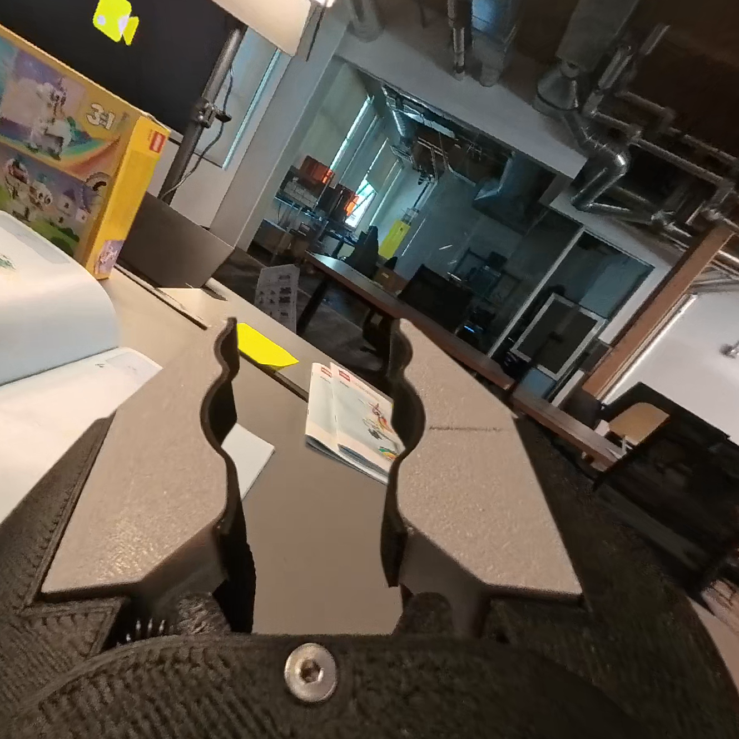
the surface at (157, 108) / the surface at (675, 148) distance	4.66 m
the surface at (675, 148) camera depth	4.51 m
the surface at (651, 636) depth from viewpoint	0.06 m
d_depth(the surface at (661, 43), the surface at (87, 72))	2.05 m
the surface at (463, 304) distance to camera	3.21 m
depth of the surface at (383, 473)	0.36 m
the surface at (651, 636) distance from the surface at (463, 304)	3.24 m
the surface at (157, 108) distance to camera	1.84 m
